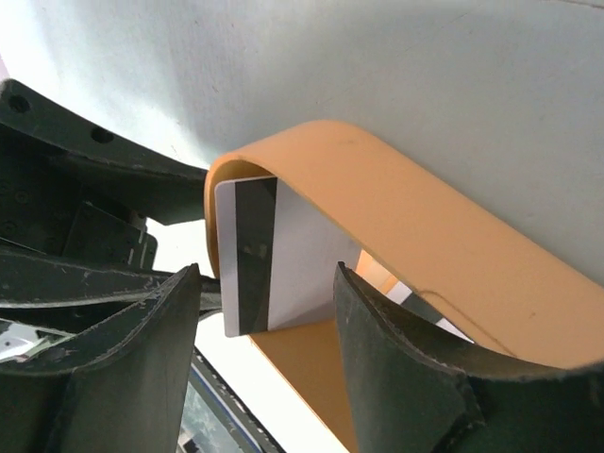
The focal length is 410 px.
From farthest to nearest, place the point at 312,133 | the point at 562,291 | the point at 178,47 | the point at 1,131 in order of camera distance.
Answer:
the point at 178,47, the point at 1,131, the point at 312,133, the point at 562,291

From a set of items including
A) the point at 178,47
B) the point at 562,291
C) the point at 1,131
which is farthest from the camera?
the point at 178,47

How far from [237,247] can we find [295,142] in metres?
0.04

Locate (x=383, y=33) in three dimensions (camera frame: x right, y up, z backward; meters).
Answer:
(0.023, 0.054, -0.115)

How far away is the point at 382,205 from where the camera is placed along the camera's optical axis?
0.11 metres

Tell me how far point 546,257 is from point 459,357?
0.165 feet

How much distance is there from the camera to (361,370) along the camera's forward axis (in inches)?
4.51

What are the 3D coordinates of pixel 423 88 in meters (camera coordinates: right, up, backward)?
(0.033, 0.038, -0.114)

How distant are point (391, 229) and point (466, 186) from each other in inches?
1.22

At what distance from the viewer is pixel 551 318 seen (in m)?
0.09

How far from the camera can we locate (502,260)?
0.10 meters

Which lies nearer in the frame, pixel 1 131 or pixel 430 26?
pixel 430 26

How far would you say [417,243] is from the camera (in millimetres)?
102

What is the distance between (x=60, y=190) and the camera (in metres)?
0.17

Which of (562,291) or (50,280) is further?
(50,280)

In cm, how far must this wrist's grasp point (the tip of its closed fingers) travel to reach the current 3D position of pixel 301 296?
3.0

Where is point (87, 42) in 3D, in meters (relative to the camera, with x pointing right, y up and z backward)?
(-0.160, 0.137, -0.289)

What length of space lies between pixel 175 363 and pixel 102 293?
54 millimetres

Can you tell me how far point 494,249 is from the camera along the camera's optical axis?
0.345 ft

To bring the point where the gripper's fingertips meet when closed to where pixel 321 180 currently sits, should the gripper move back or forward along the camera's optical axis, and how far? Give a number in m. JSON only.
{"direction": "back", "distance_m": 0.036}

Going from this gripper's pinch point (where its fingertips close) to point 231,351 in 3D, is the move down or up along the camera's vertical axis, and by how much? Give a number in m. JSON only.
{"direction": "down", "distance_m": 0.096}

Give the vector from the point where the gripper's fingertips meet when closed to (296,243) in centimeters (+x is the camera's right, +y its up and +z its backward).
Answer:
(1.1, 1.1, -0.2)

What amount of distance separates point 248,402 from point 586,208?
374 mm

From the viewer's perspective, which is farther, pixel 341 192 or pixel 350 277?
pixel 350 277

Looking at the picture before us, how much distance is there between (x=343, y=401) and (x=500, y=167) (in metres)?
0.11

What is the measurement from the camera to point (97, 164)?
16.4 centimetres

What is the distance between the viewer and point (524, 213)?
110 mm
